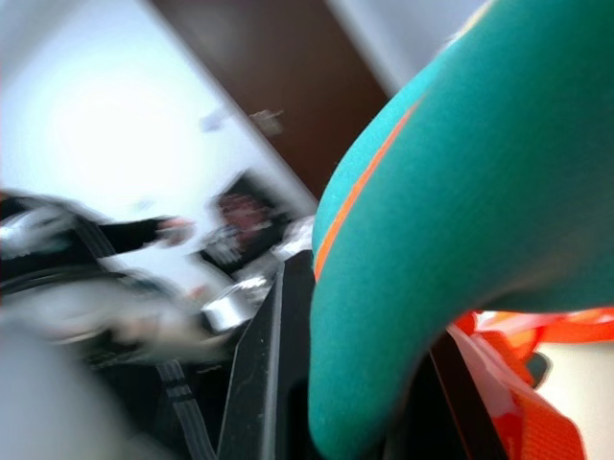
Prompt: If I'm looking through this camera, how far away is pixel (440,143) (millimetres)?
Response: Approximately 48 millimetres

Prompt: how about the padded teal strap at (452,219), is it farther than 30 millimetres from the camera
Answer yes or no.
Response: Yes

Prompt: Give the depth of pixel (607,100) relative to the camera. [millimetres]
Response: Approximately 46 millimetres

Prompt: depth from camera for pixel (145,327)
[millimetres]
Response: Approximately 312 millimetres

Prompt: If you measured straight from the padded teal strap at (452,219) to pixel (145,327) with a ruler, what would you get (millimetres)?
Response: Approximately 313 millimetres

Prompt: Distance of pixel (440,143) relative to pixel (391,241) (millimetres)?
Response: Approximately 14 millimetres

